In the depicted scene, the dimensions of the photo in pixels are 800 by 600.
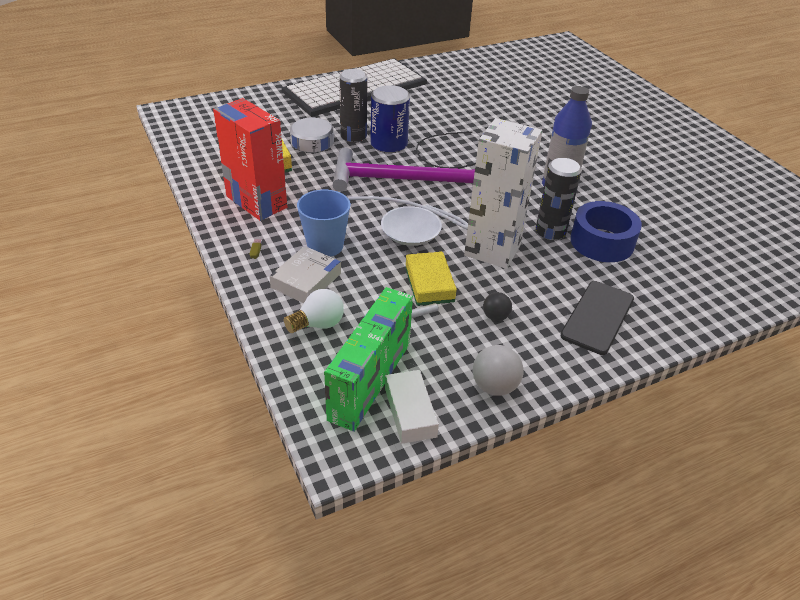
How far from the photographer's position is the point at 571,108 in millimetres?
1220

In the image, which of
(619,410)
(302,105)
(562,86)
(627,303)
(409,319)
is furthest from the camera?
(619,410)

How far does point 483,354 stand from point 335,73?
36.98 inches

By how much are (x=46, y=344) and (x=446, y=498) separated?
3.737 ft

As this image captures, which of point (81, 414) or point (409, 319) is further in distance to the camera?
point (81, 414)

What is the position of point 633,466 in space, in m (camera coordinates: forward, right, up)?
(1.687, 0.553, -0.394)

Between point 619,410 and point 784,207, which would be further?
point 619,410

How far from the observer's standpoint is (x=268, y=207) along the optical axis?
121.5cm

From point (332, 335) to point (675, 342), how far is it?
0.500 m

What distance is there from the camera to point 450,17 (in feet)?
11.165

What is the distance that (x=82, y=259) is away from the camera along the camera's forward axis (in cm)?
216.5

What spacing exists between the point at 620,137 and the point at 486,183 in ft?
1.814

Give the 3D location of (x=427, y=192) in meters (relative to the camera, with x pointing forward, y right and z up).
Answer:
(1.302, 0.050, 0.196)

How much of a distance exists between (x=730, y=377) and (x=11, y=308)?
1986 millimetres

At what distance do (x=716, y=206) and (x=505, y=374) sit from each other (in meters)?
0.652

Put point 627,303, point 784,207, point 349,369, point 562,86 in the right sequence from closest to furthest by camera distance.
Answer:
point 349,369
point 627,303
point 784,207
point 562,86

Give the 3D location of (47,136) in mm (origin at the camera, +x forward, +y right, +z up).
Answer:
(2682, -1327, 616)

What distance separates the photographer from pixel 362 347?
0.877 meters

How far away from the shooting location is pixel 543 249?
1190 millimetres

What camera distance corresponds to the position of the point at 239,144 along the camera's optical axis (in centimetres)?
114.4

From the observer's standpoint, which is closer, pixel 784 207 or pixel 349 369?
pixel 349 369

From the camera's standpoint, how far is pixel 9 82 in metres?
2.988

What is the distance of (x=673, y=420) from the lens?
179.3 centimetres
